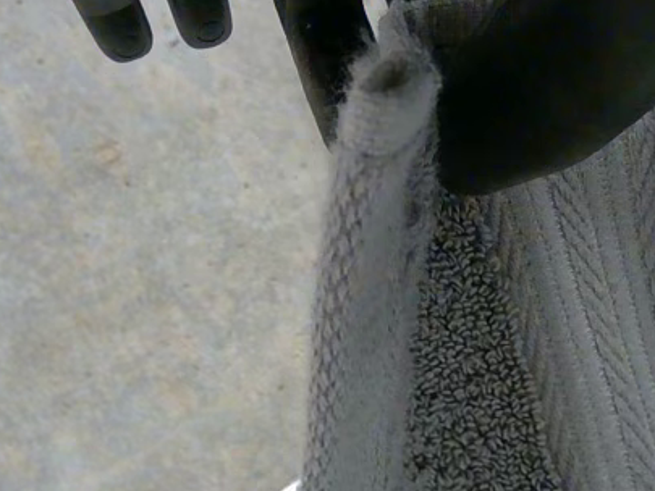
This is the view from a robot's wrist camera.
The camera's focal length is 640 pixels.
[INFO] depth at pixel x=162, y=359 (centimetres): 69.5
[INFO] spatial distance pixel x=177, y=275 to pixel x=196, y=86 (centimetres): 20.7
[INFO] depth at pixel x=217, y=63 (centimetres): 71.1
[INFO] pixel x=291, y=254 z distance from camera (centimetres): 73.3
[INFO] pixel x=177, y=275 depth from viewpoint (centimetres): 69.9
